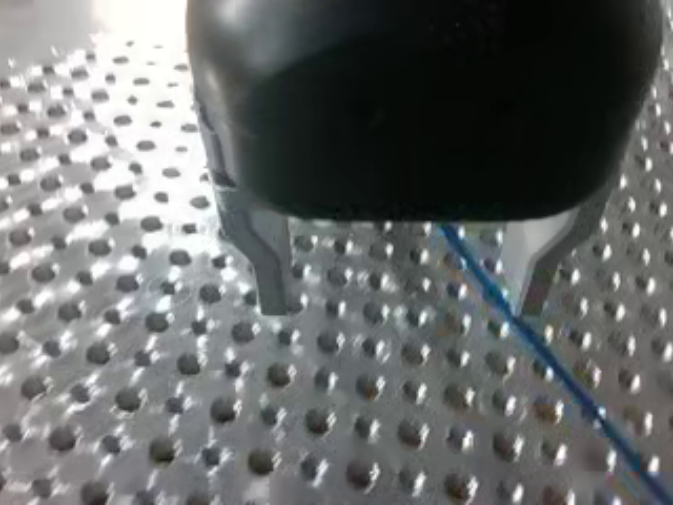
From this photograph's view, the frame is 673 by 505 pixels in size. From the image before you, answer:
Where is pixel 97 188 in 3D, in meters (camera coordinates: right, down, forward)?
(-0.092, -0.025, 0.251)

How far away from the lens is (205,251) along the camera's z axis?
9.19 inches

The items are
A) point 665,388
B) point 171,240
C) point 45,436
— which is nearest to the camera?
point 45,436

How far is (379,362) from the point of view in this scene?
8.14 inches

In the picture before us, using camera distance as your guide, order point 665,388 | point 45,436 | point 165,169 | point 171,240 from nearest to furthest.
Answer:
1. point 45,436
2. point 665,388
3. point 171,240
4. point 165,169

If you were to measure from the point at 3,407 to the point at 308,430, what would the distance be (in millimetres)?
89

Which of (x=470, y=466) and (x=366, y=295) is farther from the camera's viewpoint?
(x=366, y=295)

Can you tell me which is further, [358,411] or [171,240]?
[171,240]

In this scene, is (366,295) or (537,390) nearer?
(537,390)

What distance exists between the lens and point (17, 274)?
0.221 m

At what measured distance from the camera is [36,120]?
27.5 centimetres

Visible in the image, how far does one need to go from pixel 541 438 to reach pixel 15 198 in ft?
0.673

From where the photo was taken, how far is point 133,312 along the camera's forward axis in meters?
0.214

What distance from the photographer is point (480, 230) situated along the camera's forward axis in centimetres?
24.9

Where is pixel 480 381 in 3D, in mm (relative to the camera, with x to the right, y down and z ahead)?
(47, 42, 204)

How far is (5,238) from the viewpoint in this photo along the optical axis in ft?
0.758

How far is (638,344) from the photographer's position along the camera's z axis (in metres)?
0.218

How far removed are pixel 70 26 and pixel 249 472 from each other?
9.75 inches

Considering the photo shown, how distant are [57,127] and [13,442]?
5.59 inches

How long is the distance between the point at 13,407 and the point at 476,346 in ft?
0.474

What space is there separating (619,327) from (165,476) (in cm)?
15.8

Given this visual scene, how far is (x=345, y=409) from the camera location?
19.5 cm

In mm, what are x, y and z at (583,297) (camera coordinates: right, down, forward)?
(90, 16, 230)
